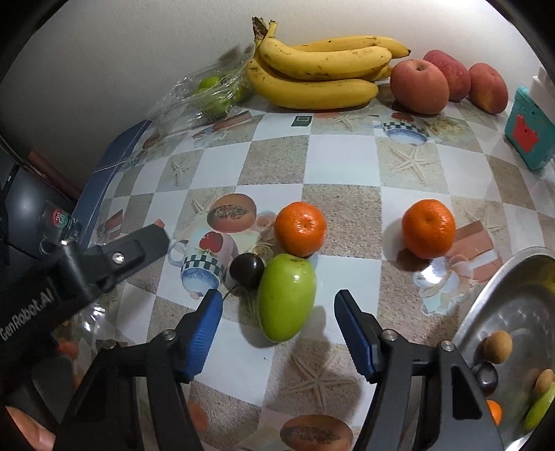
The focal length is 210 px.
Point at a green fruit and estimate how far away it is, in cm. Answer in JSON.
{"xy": [288, 284], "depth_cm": 12.0}
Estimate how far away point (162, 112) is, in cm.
26.2
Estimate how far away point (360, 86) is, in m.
0.178
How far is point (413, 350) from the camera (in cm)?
6.2
